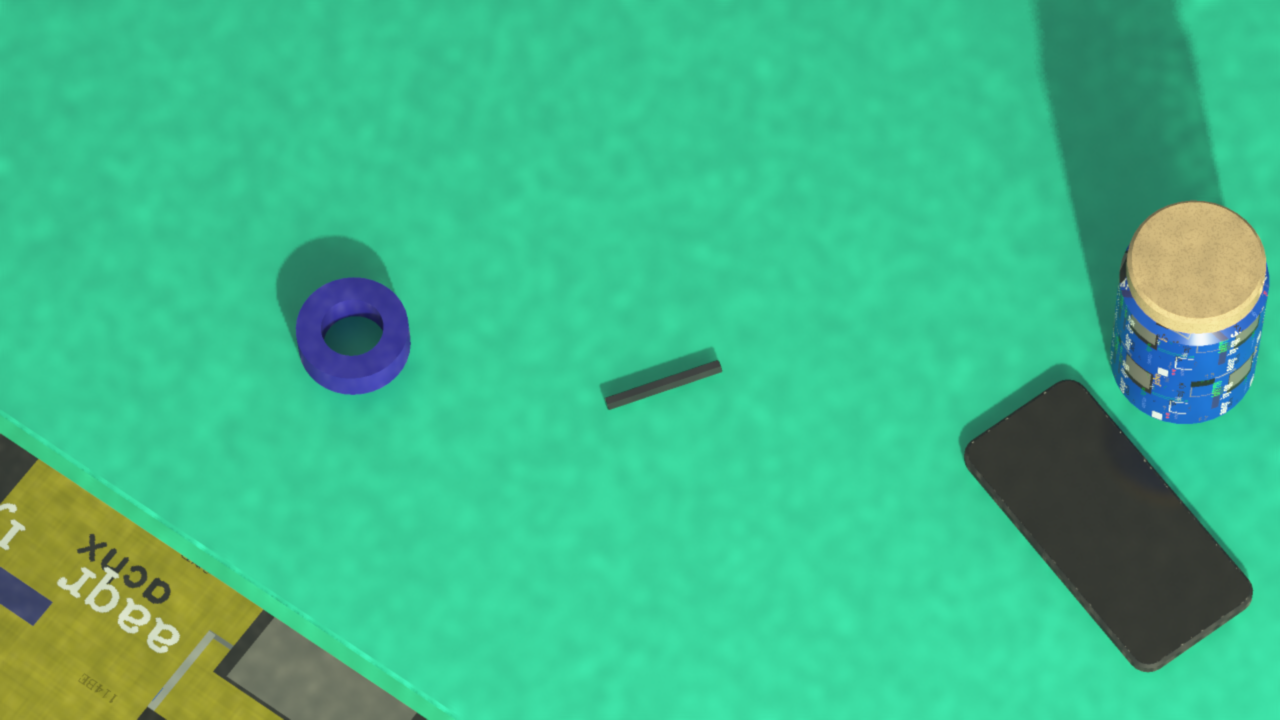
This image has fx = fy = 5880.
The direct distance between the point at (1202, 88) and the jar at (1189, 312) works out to 0.22 metres.
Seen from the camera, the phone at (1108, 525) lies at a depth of 2.95 metres.
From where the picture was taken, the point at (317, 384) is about 3.00 metres away.
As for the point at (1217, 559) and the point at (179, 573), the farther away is the point at (179, 573).
